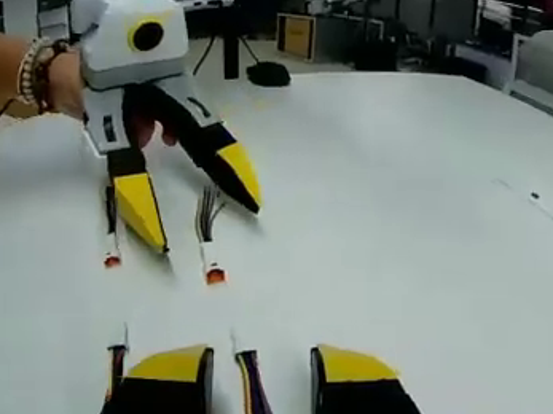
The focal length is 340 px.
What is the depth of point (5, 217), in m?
0.24
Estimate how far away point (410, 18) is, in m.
4.09
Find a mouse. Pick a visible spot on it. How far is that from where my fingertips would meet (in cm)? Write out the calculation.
Where the fingertips would meet: at (281, 341), depth ≈ 12.8 cm
Mouse: at (265, 74), depth ≈ 55.7 cm
Ahead = object depth - fingertip depth = 55.7 - 12.8 = 42.9 cm
Right of the fingertips ≈ 1.0 cm
Down from the fingertips ≈ -28.0 cm
Total distance = √(ahead² + right² + down²) = √(42.9² + 1.0² + (-28.0)²) = 51.2 cm
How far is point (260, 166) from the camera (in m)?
0.31
